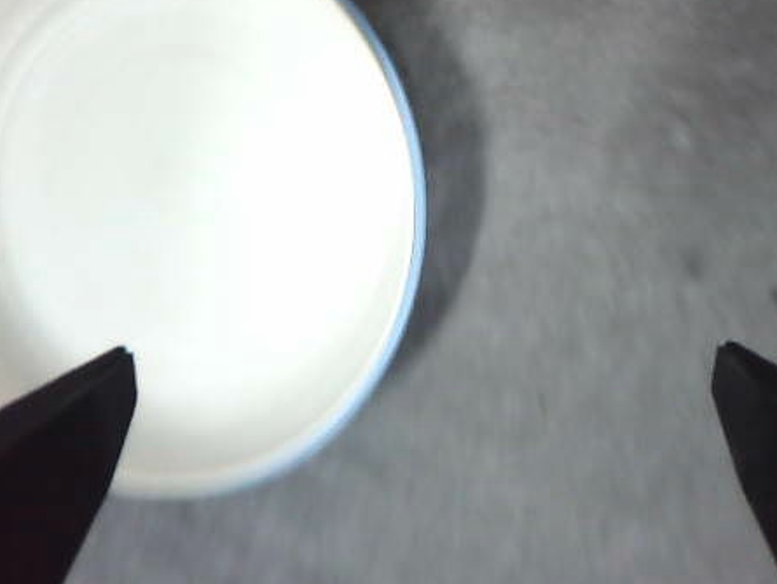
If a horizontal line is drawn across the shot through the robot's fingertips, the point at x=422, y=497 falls below it.
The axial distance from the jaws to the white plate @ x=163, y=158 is 17.5 cm.
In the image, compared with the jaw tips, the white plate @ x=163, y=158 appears higher.
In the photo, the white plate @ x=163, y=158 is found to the left of the gripper.
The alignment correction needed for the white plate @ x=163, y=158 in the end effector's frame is 9.8 cm to the left and 2.7 cm down.
